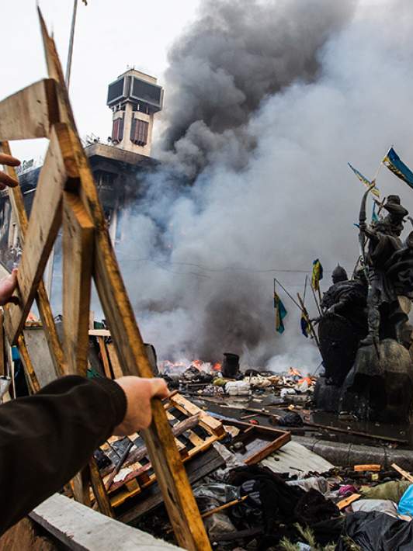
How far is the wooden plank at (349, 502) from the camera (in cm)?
485.9
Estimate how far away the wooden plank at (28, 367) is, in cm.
283.4
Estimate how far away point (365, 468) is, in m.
6.230
